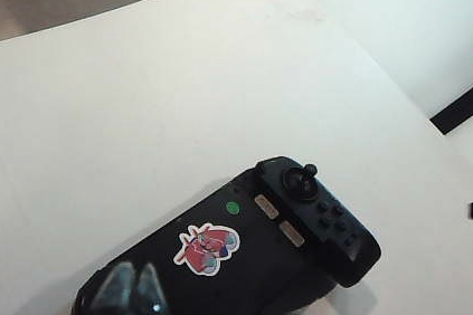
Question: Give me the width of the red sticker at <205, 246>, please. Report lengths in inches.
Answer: about 1.4 in

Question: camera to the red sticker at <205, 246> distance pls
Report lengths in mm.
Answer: about 336 mm

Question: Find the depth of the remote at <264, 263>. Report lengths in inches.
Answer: about 13.5 in

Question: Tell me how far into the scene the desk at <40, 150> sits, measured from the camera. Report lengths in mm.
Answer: about 371 mm

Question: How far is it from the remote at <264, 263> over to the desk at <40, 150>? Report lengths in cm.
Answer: about 17.7 cm

